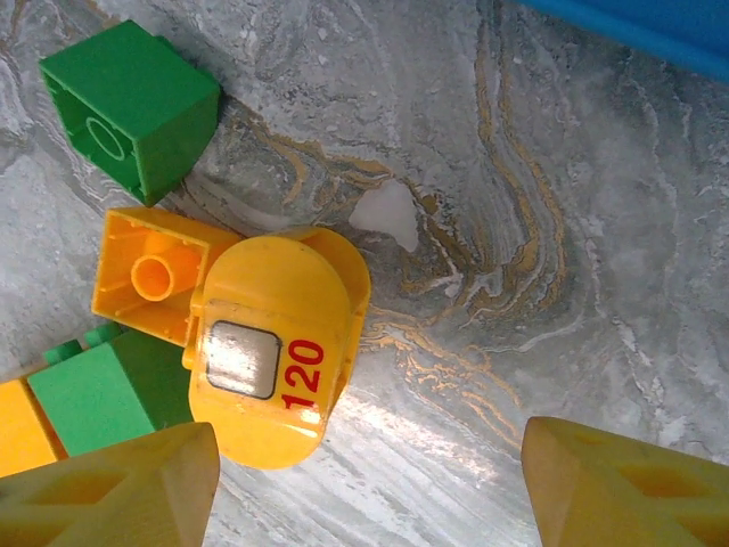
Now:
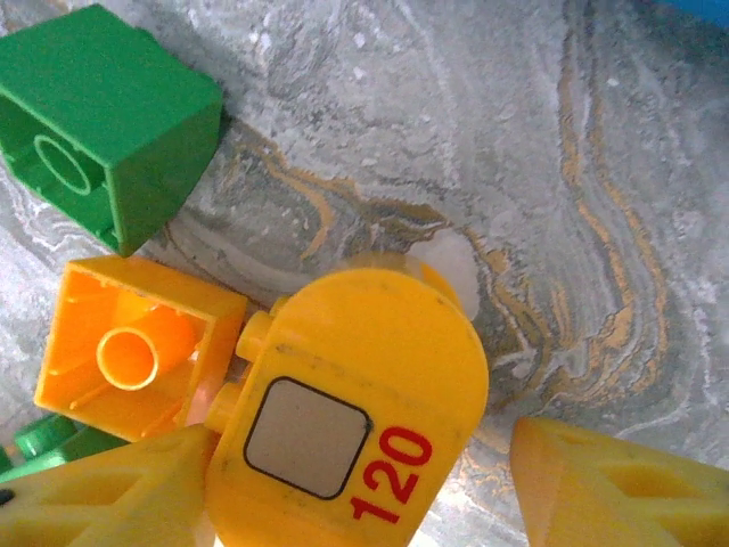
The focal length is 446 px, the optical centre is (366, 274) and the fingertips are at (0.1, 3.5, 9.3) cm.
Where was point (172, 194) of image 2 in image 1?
[185, 157]
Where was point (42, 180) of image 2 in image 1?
[91, 149]
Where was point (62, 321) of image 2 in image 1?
[107, 253]
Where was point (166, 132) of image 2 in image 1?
[177, 115]
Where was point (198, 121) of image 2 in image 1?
[200, 106]
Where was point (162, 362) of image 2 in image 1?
[176, 280]
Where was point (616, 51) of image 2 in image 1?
[519, 36]
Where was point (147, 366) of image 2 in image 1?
[166, 283]
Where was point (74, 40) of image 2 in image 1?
[112, 47]
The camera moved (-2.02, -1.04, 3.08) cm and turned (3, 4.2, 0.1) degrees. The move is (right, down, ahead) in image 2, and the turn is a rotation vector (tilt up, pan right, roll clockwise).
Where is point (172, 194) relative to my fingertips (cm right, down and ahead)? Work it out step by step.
Match in image 1: (185, 157)
Lens distortion: small
Without the rotation = (185, 157) rotated by (-3, -4.2, -0.1) degrees = (148, 179)
Parallax in x = 148 - 172 = -24 px
Pixels from centre = 148 - 366 = -218 px
Depth = (focal length · move right - pixels from centre · move ahead) / parallax = (446 · (-2.02) - (-218) · 3.08) / (-24) = (-900.92 - (-671.44)) / (-24) = -229.48 / (-24) = 9.6 cm
Right of the camera = (x - centre x) · depth / focal length = (172 - 366) · 9.6 / 446 = -4.2 cm
Down from the camera = (y - centre y) · depth / focal length = (194 - 274) · 9.6 / 446 = -1.7 cm
Offset = (right, down, depth) - fingertips = (-4.2, -1.7, 9.6) - (0.1, 3.5, 9.3) = (-4.3, -5.2, 0.3) cm
If I closed now, would that point be between the fingertips? no
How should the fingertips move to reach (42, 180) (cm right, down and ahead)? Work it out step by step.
Match in image 1: (91, 149)
Lens distortion: small, but there's too little parallax to triangulate reliably
Estimated depth ≈ 9.4 cm
Right of the camera = (x - centre x) · depth / focal length = (42 - 366) · 9.4 / 446 = -6.8 cm
Down from the camera = (y - centre y) · depth / focal length = (180 - 274) · 9.4 / 446 = -2.0 cm
Offset = (right, down, depth) - fingertips = (-6.8, -2.0, 9.4) - (0.1, 3.5, 9.3) = (-6.9, -5.5, 0.1) cm
If I closed now, would that point be between the fingertips? no
